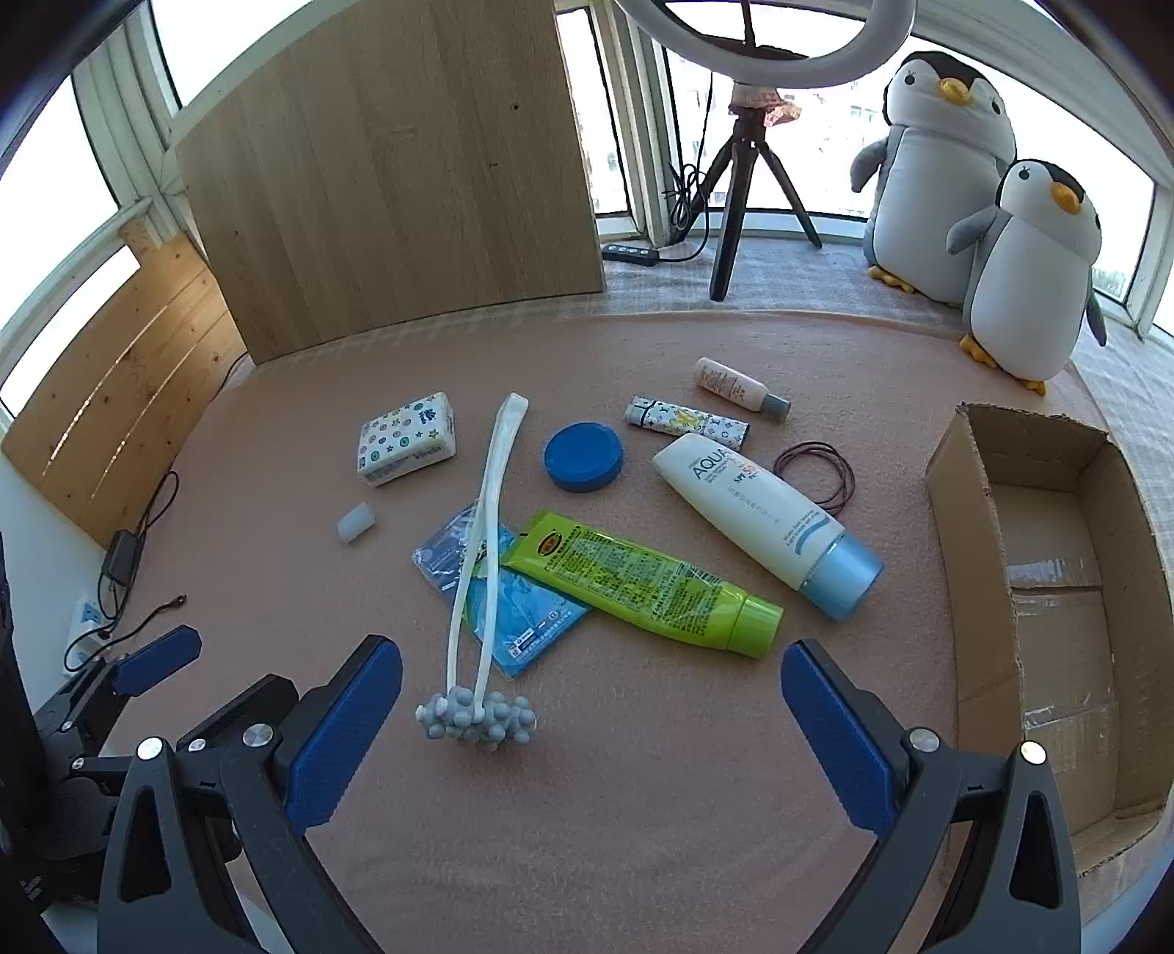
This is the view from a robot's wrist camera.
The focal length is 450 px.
Which way the blue packet located at (536,614) moves to reach the tripod located at (743,147), left or right in the image: right.
The blue packet located at (536,614) reaches the blue round lid located at (585,455) after moving, by the camera's directions, 26 millimeters to the right, 91 millimeters up and 46 millimeters forward.
Along the image's vertical axis, the tripod located at (743,147) is displaced from the blue packet located at (536,614) in this direction: up.
